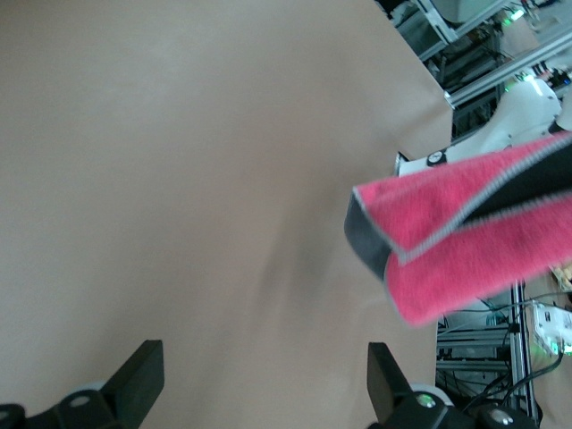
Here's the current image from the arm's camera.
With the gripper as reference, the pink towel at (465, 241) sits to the right.
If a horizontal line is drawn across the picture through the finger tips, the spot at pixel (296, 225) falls above it.
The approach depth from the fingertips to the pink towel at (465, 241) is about 5.6 in.
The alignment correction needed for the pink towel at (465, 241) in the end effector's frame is 6.5 in to the right and 1.2 in up.
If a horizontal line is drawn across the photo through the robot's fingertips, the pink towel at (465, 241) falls above it.
